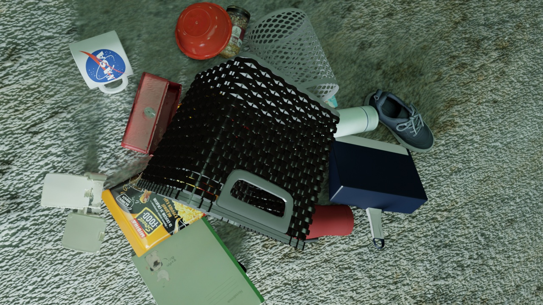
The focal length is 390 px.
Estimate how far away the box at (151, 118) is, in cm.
79.7
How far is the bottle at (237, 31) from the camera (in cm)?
87.1
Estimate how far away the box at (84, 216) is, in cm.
71.9
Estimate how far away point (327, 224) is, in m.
0.889
